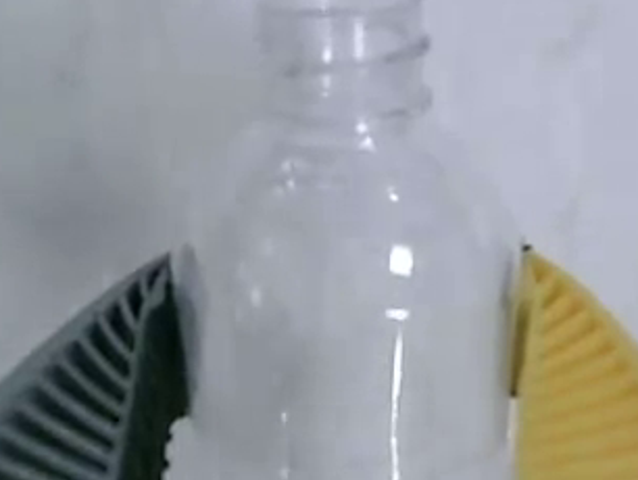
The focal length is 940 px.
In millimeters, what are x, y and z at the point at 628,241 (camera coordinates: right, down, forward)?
(57, 0, 174)

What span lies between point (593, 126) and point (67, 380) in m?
0.111

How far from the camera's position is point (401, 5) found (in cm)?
17.4

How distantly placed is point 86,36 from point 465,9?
72mm

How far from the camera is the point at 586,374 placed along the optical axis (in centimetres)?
10.9

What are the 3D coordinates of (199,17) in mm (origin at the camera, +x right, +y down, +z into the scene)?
(-23, -42, 175)

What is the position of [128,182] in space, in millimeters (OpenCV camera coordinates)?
(-36, -11, 177)

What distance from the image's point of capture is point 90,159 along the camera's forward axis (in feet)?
0.582

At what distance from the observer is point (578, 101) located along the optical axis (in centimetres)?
17.4

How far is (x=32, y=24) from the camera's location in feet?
0.581

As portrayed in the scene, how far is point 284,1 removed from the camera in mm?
175

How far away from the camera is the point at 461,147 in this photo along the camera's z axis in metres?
0.175

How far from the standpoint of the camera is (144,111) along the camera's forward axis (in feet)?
0.580

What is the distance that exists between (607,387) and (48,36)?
0.122 metres

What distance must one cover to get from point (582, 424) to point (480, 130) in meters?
0.083

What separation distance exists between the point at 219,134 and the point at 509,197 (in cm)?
5.5

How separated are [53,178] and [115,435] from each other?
0.091 m

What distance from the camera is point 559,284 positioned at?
0.125 m
